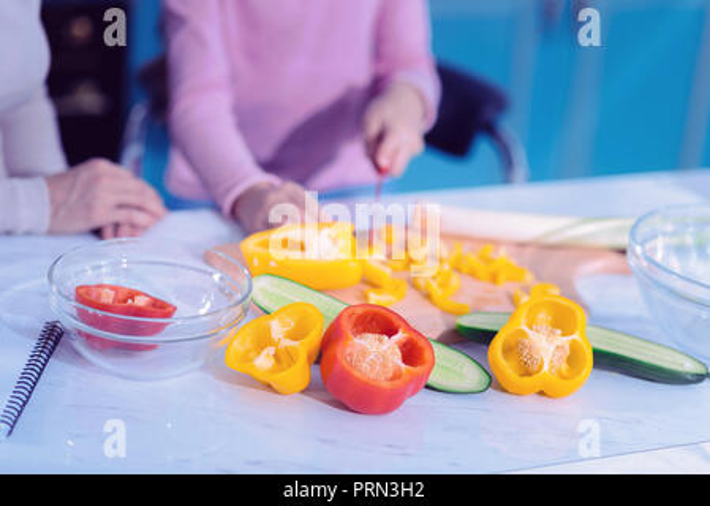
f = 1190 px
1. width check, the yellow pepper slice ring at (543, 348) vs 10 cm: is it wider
No.
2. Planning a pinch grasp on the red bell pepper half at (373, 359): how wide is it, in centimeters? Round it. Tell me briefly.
About 8 cm.
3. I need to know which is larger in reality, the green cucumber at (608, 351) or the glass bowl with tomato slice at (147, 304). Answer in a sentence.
That would be the green cucumber.
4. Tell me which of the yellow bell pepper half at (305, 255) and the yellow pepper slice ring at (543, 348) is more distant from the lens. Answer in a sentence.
That would be the yellow bell pepper half.
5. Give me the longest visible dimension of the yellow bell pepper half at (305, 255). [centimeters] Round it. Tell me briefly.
close to 11 cm
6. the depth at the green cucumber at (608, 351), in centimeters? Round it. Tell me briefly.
Depth: 96 cm.
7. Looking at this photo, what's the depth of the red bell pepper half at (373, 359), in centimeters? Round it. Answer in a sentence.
It's about 88 cm away.
